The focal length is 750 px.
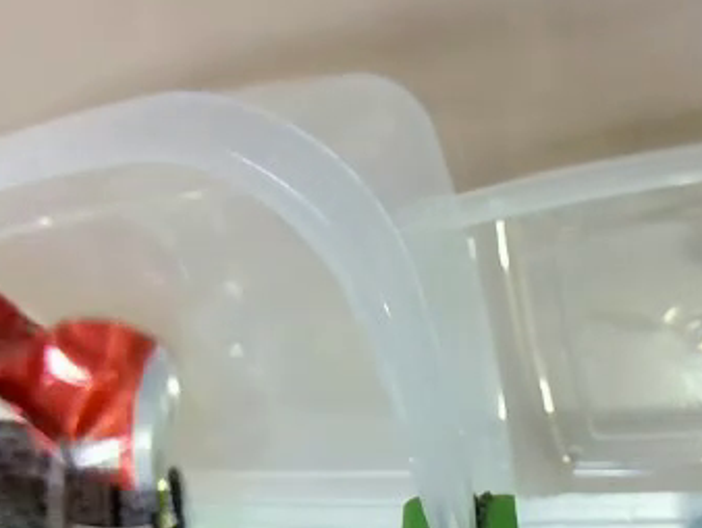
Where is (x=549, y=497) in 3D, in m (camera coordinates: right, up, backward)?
(0.106, -0.124, -0.381)

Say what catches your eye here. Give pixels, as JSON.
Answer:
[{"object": "red can", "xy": [17, 360]}, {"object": "dark can", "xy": [50, 493]}]

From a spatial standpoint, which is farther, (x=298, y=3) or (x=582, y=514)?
(x=582, y=514)

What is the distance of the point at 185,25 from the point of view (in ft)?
1.138

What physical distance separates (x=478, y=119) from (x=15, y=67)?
10.22 inches

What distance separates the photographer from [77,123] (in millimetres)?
390

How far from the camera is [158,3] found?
13.68 inches

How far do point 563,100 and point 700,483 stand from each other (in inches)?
8.12

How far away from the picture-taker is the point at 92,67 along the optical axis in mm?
374

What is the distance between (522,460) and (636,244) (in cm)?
13.4

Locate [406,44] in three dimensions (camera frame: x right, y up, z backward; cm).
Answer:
(2.2, 9.5, -31.6)

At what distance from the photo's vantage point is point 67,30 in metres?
0.370

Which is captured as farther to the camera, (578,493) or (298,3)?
(578,493)

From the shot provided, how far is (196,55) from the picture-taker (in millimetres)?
352

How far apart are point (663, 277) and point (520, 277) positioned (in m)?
0.065

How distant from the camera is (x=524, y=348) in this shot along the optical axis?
35.1cm

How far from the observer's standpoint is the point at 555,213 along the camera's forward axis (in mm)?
321
